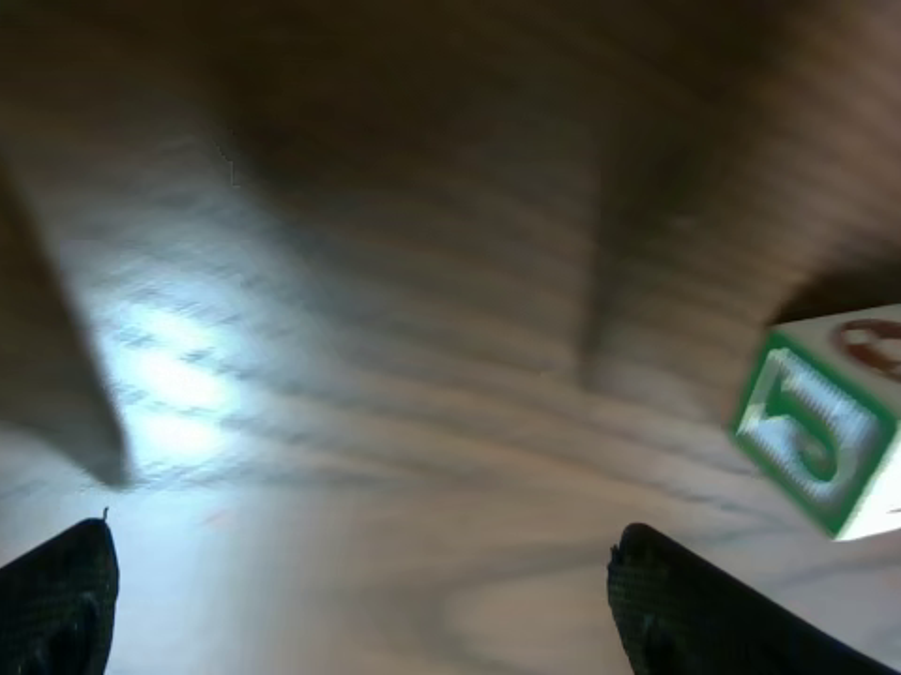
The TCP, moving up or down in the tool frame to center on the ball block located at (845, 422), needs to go 14 mm up.
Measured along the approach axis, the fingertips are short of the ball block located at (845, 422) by 15 mm.
